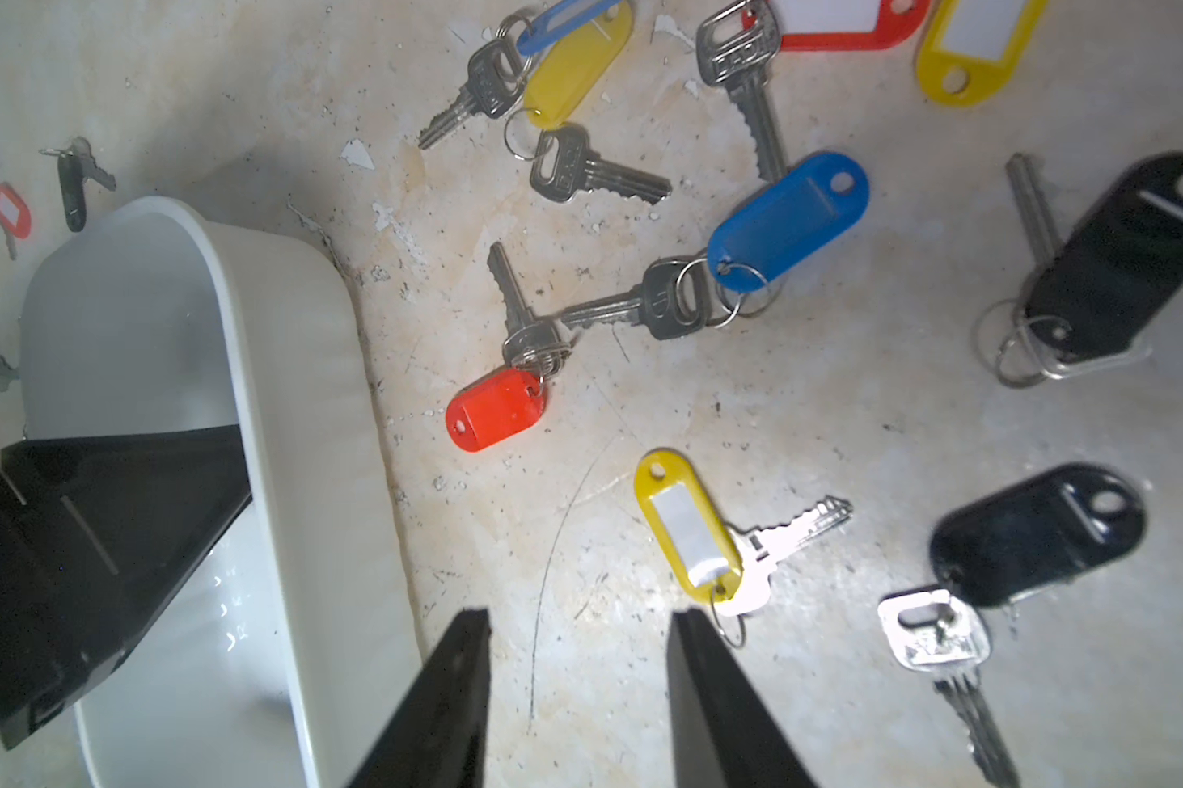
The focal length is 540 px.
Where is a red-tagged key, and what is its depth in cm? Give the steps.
Position in the image: (498, 408)
Endpoints: (481, 380), (509, 436)
Span in the image = √((509 - 481)² + (436 - 380)²) = 63 px
True span ≈ 2.3 cm
Distance = focal length × true span / span in the image = 540 × 2.3 / 63 = 19.7 cm
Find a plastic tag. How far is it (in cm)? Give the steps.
Position in the image: (810, 206)
Endpoints: (765, 190), (811, 254)
Span in the image = √((811 - 765)² + (254 - 190)²) = 79 px
True span ≈ 2.1 cm
Distance = focal length × true span / span in the image = 540 × 2.1 / 79 = 14.4 cm
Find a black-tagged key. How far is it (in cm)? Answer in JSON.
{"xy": [1155, 226], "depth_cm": 12.7}
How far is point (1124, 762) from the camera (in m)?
0.135
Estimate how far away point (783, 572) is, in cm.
16.8
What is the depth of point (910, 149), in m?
0.148
